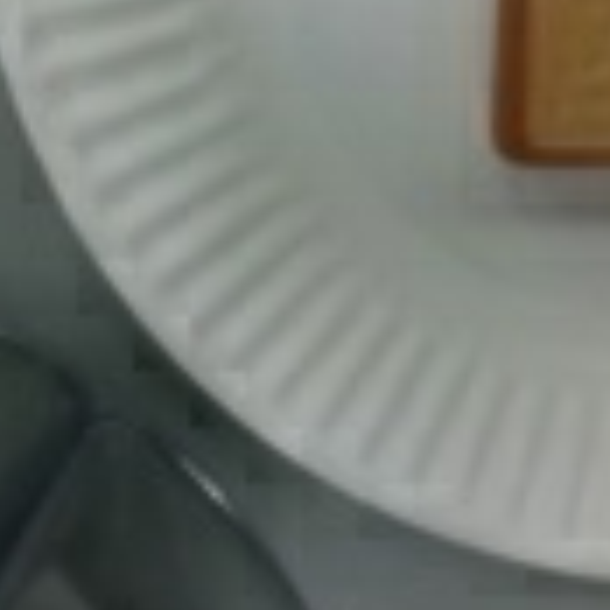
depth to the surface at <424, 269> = 18 centimeters
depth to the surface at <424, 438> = 18 centimeters
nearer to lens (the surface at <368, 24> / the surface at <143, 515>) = the surface at <368, 24>
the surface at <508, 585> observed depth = 21 centimeters
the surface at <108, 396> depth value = 21 centimeters
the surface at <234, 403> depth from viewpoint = 18 centimeters
